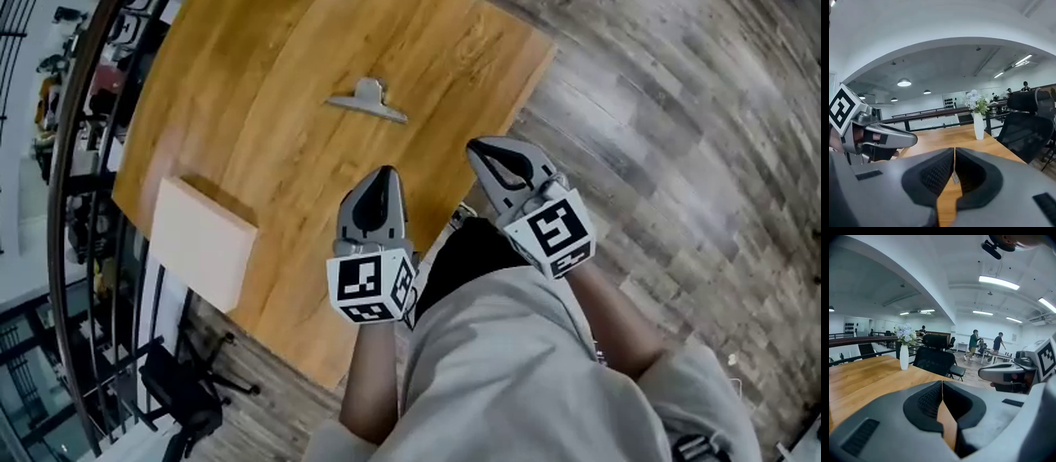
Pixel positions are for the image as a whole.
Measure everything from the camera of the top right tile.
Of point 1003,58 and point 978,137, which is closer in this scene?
point 978,137

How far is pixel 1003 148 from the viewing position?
42.2 centimetres

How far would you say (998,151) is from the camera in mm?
414

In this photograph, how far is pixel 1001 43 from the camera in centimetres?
101.5

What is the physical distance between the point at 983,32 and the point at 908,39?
1.347 meters

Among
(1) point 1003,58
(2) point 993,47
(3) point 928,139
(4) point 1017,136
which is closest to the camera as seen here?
(4) point 1017,136

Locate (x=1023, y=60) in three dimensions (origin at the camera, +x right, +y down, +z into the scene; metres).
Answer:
(3.987, -2.648, 2.388)

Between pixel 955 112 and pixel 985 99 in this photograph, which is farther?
pixel 955 112

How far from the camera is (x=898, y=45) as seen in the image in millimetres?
1117

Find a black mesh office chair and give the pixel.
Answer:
(1026,129)

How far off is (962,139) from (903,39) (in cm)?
183.8

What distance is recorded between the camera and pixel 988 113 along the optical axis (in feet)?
3.678

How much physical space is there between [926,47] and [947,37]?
401 mm

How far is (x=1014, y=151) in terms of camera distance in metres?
0.441

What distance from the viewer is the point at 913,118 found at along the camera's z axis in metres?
1.230

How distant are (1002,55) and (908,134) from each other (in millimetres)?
5219

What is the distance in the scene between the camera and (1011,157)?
1.073 feet

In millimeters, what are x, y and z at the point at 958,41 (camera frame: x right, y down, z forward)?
(234, -1251, 1094)
